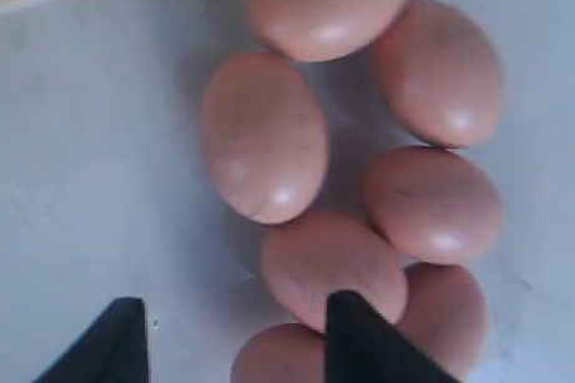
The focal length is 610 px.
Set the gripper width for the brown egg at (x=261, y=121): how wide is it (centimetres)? 4.1
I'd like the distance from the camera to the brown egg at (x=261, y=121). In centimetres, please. 19.5
